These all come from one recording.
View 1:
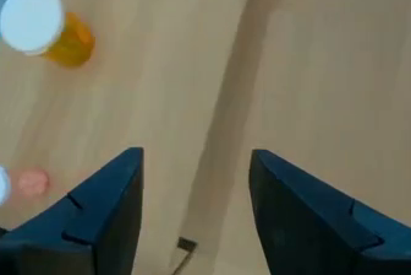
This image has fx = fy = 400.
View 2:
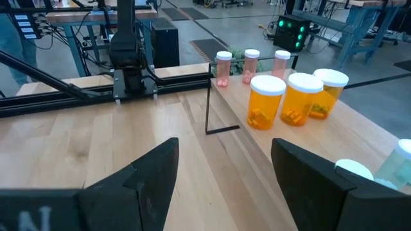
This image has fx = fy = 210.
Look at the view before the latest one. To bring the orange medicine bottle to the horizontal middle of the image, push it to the right.
